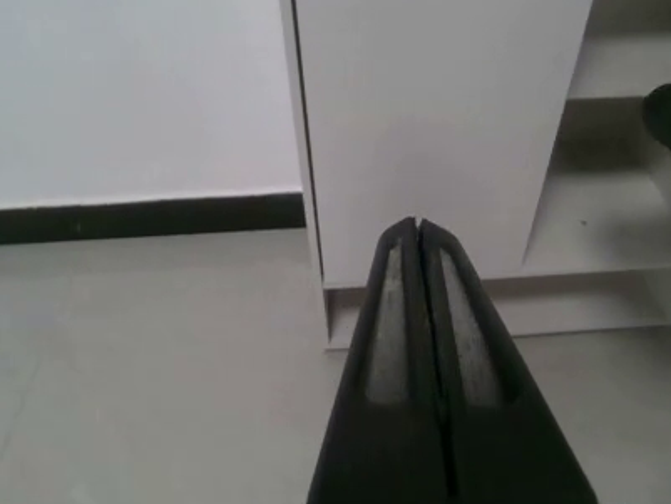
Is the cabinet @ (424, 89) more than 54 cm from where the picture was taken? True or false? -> False
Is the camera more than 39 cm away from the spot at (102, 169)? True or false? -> True
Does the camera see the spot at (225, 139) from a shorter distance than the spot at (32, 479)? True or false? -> False
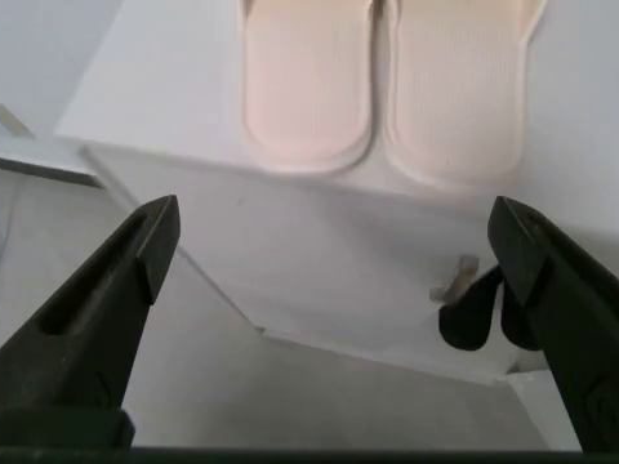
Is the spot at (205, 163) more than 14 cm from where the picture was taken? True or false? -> True
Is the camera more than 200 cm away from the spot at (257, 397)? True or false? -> False
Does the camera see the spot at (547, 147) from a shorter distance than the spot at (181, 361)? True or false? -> True
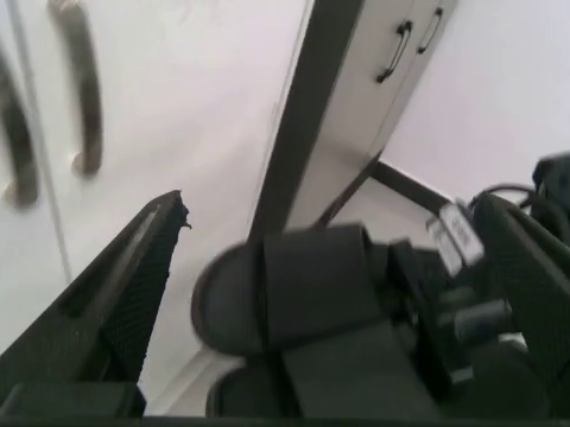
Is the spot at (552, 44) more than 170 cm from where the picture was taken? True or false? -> False
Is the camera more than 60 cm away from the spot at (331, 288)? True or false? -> False
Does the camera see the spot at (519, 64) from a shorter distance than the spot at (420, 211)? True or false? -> True
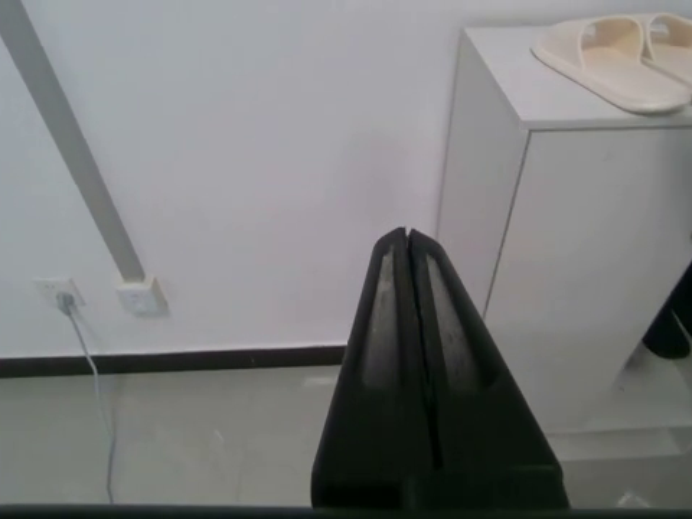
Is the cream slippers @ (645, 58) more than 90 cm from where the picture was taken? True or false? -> False
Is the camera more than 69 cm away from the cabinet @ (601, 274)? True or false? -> False
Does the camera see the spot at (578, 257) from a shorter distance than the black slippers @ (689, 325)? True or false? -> True
